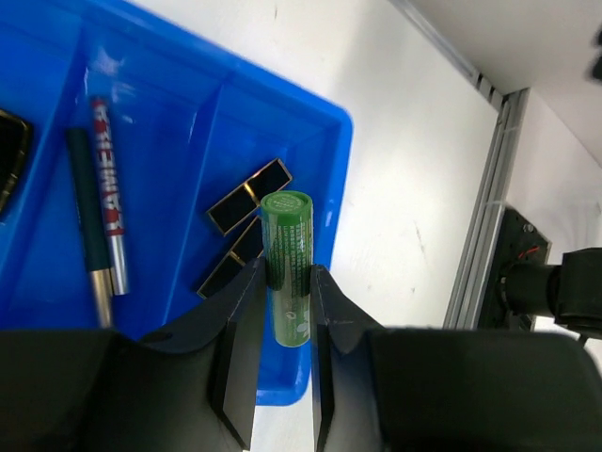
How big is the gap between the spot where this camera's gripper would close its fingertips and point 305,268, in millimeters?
9

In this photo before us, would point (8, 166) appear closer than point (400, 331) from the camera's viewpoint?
No

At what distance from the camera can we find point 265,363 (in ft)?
0.82

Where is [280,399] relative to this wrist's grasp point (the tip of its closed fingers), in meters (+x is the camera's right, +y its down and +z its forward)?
(-0.006, 0.088, 0.078)

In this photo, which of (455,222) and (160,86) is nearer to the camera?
(160,86)

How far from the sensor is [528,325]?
0.48 meters

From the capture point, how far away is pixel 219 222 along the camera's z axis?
269 mm

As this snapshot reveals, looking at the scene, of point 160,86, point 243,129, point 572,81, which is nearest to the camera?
point 160,86

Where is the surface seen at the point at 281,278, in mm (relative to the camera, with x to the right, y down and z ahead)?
(-8, 19, 146)

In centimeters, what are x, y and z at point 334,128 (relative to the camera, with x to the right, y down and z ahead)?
(2.4, -7.2, 26.3)

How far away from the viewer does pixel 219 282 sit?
10.48 inches

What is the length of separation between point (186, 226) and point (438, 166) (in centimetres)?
31.7

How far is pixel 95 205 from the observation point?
9.32 inches

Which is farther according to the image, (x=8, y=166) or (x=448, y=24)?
(x=448, y=24)

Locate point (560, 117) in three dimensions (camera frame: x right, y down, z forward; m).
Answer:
(0.401, -0.173, 0.565)

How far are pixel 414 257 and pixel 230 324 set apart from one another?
1.141ft

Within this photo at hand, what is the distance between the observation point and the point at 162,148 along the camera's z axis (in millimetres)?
269

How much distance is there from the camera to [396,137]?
1.304 ft

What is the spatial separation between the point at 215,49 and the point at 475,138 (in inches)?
14.73

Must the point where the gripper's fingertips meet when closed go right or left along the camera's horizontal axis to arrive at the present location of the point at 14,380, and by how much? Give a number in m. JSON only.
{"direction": "left", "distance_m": 0.018}

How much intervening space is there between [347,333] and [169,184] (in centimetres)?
22.8

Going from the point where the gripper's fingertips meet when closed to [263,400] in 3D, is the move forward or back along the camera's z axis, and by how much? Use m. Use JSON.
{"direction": "forward", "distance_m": 0.073}

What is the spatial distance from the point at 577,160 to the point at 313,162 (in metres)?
0.55

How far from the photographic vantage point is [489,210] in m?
0.47

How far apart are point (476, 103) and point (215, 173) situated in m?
0.37

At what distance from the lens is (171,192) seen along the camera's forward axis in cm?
27.1

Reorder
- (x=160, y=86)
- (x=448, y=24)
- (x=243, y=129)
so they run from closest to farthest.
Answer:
(x=160, y=86)
(x=243, y=129)
(x=448, y=24)
